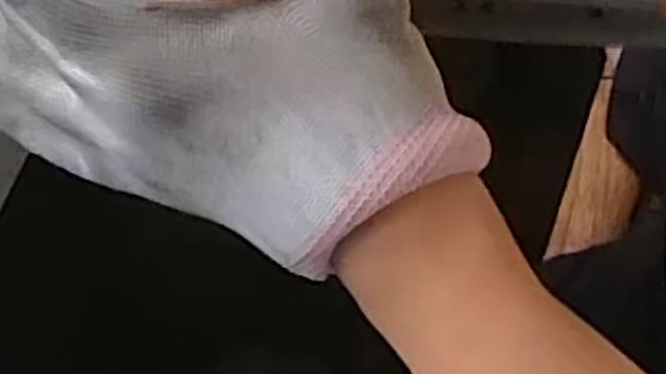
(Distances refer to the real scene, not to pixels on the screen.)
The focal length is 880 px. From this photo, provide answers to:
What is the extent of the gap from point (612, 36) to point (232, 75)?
0.147 meters

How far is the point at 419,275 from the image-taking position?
0.711 feet

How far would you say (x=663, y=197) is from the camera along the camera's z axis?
1.521 ft

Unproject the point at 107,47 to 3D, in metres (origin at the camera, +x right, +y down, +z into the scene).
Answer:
(-0.050, -0.031, 0.193)

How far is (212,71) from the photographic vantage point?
0.643ft

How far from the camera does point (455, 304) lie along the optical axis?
0.216 metres

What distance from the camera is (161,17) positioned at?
0.634ft

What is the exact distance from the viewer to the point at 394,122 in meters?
0.205

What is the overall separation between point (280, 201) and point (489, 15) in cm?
10.5

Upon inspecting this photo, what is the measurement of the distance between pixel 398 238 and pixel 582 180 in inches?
10.72

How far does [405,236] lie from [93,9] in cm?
9.1

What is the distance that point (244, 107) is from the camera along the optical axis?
199 mm

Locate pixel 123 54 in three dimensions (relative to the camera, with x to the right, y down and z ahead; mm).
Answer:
(-47, -30, 193)

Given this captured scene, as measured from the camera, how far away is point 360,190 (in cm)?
20.2

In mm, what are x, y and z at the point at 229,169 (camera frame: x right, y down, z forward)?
(-24, -4, 205)

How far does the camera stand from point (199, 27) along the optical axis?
0.196 metres

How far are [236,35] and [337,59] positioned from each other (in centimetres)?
2.4
